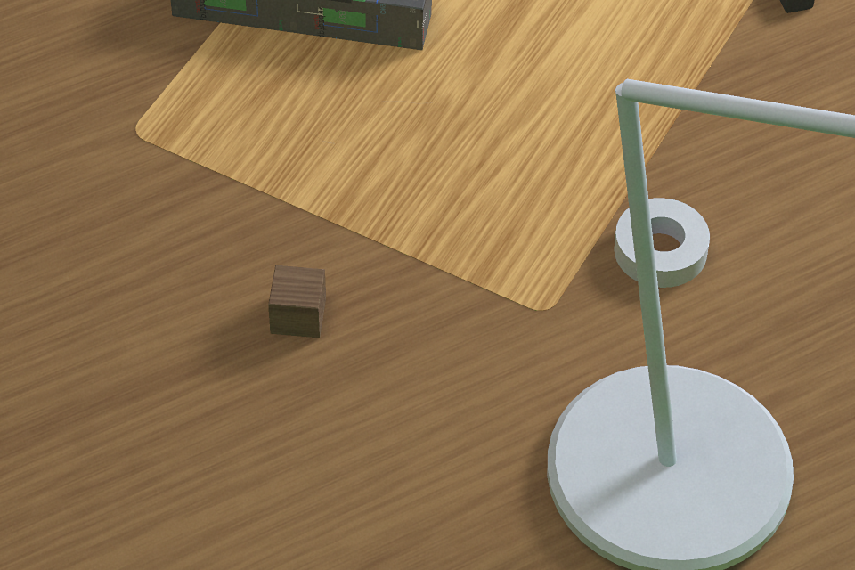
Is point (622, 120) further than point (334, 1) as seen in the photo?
No

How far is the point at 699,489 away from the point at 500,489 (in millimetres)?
132

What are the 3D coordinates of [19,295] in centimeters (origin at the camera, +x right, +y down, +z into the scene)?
(-28.8, 0.7, 170.0)

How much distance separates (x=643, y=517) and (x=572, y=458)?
0.211 ft

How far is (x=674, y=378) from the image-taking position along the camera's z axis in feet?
5.38

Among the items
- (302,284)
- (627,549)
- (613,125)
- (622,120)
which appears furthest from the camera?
(613,125)

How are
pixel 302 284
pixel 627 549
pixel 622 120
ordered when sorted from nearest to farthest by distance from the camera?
pixel 622 120 < pixel 627 549 < pixel 302 284

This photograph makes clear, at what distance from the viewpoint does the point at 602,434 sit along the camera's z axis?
1611mm

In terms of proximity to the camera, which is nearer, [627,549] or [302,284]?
[627,549]

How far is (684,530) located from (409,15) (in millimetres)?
478

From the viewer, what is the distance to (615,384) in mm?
1636

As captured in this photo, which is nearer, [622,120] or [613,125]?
[622,120]

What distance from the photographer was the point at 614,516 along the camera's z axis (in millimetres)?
1571

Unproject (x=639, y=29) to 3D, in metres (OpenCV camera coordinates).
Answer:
(0.164, -0.197, 1.863)

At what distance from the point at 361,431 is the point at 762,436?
0.27m

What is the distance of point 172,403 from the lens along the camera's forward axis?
164.4 cm

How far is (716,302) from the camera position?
1.70m

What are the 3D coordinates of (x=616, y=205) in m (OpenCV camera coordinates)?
(0.138, -0.058, 1.755)

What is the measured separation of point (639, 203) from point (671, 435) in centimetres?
22.2

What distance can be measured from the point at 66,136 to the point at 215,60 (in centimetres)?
13.2

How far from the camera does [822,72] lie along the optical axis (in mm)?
1838

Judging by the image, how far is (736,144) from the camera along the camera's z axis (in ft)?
5.88

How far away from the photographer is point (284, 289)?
166.2 centimetres
